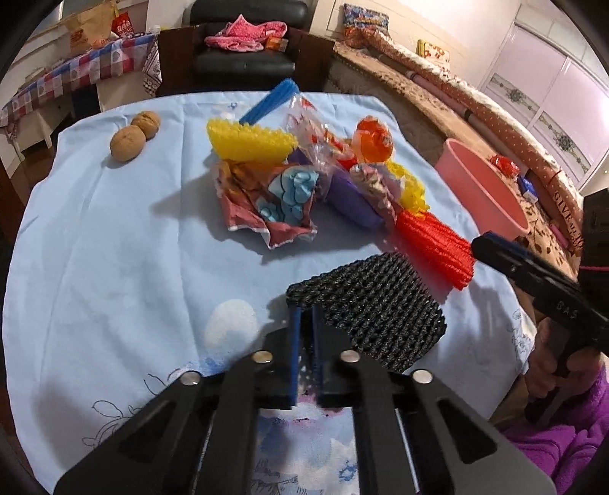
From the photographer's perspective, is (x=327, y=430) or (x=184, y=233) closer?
(x=327, y=430)

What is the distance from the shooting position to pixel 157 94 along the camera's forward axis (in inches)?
32.90

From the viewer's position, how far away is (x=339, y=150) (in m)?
0.144

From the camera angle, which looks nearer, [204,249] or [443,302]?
[204,249]

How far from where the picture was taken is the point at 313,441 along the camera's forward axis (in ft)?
0.326

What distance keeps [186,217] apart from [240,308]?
3.20 inches

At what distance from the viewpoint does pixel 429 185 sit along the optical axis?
274 millimetres

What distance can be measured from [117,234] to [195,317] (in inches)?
3.62

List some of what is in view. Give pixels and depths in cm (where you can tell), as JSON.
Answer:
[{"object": "crumpled reddish snack packet", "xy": [267, 202], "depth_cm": 16.0}, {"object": "black foam mesh sleeve", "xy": [381, 305]}, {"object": "pale blue tablecloth", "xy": [114, 236], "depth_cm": 13.1}, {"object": "yellow foam net", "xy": [247, 143]}]

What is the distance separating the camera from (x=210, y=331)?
0.120 meters

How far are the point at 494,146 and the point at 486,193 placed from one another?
0.599 metres

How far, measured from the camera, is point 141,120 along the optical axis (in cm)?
17.2

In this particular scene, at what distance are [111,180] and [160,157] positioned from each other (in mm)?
55

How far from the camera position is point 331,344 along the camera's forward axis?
8.8 centimetres

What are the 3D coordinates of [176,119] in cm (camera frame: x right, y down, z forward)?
(-15.3, -15.6, 21.4)

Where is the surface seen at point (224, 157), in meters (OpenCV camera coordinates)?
(-0.060, -0.069, 0.156)

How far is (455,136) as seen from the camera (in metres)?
0.502

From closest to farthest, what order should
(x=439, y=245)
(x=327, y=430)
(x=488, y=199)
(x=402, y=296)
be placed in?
(x=327, y=430), (x=402, y=296), (x=439, y=245), (x=488, y=199)
